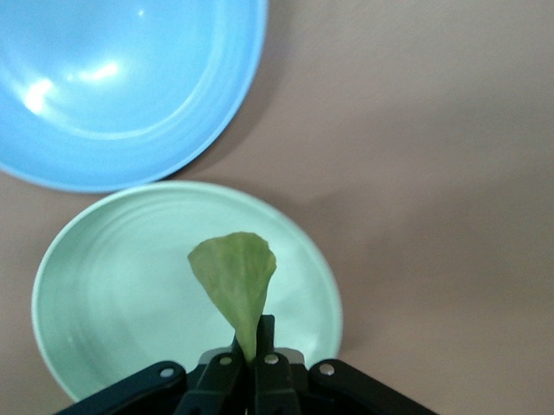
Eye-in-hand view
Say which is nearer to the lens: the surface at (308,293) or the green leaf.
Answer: the green leaf
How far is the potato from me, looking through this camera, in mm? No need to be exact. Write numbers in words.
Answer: no potato in view
